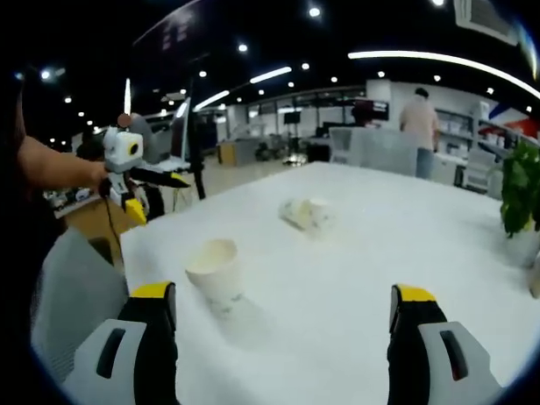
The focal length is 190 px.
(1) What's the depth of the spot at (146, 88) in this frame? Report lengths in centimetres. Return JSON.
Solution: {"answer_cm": 340.5}
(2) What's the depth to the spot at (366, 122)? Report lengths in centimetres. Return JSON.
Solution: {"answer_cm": 248.4}
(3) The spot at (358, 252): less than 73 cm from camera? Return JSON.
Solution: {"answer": true}
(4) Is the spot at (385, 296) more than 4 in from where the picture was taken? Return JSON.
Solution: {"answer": true}
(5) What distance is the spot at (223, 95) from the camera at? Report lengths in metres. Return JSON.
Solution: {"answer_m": 5.242}
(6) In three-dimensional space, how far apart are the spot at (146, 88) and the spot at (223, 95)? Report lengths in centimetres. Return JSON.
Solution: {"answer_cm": 257.3}
